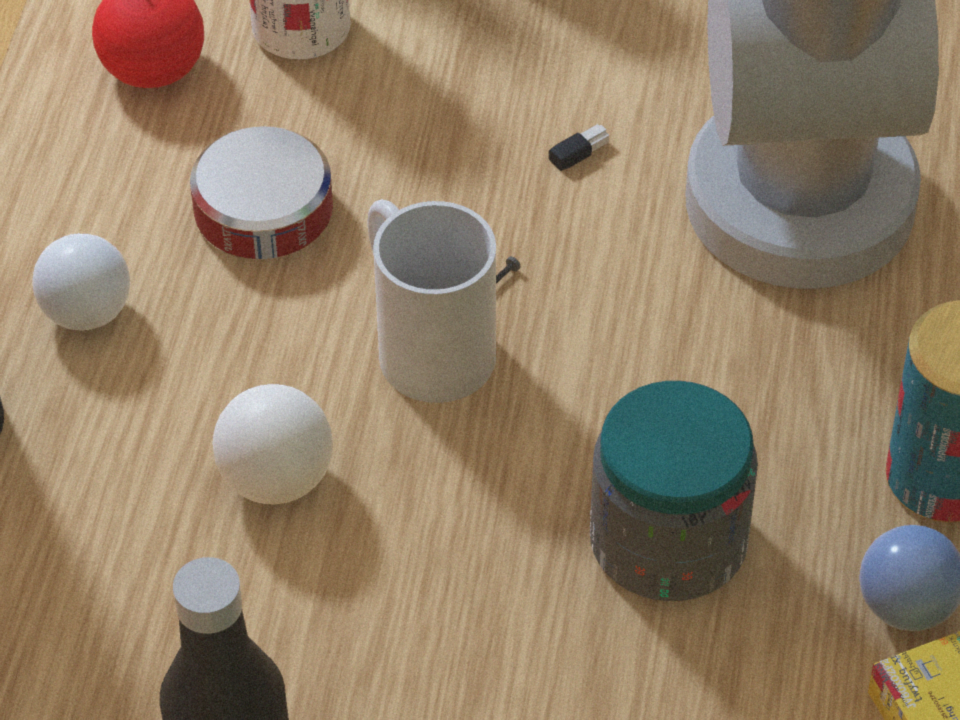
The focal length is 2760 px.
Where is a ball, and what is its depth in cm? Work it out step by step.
Location: (911, 578)
Opposite edges: (909, 525), (909, 630)
Span in the image = 630 − 525 = 105 px
Real span ≈ 5.6 cm
Depth = focal length × real span ÷ span in the image = 2760 × 5.6 ÷ 105 = 147.2 cm
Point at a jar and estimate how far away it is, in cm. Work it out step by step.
Location: (673, 491)
Opposite edges: (660, 599), (684, 381)
Span in the image = √((684 − 660)² + (599 − 381)²) = 219 px
Real span ≈ 12.0 cm
Depth = focal length × real span ÷ span in the image = 2760 × 12.0 ÷ 219 = 151.2 cm
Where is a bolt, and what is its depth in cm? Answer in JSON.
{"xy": [510, 266], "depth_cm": 165.5}
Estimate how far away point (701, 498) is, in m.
1.440
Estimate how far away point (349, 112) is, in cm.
174.4
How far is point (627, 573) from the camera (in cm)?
149.8
